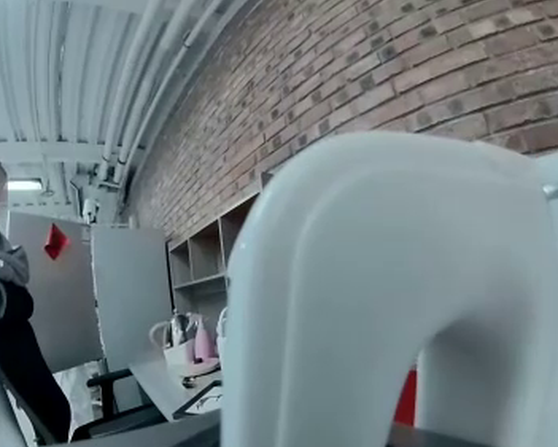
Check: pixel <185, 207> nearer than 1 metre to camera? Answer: No.
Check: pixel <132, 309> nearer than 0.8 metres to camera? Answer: No.
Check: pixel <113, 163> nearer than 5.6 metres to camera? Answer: Yes.
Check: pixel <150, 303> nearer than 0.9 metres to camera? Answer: No.
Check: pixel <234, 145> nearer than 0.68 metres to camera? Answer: No.
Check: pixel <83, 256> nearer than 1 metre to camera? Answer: No.
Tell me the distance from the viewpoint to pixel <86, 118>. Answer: 2.10 metres.
